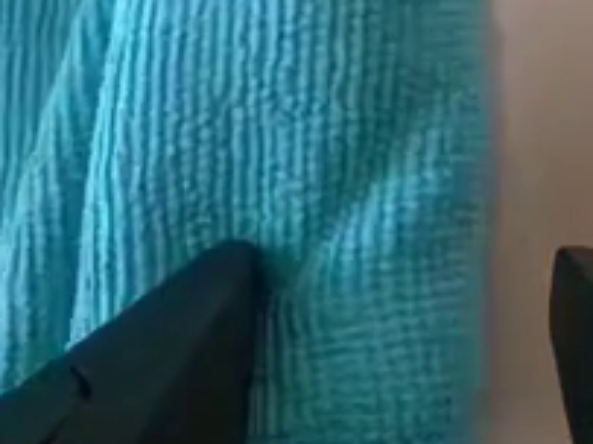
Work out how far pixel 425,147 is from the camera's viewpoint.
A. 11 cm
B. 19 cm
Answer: A.
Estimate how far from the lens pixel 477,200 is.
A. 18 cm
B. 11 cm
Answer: B.
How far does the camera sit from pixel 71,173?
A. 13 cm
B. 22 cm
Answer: A.
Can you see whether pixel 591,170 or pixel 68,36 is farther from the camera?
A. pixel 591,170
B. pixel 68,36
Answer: B.
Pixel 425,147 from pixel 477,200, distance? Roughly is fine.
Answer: 1 cm
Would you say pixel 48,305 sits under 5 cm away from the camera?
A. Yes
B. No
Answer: B.
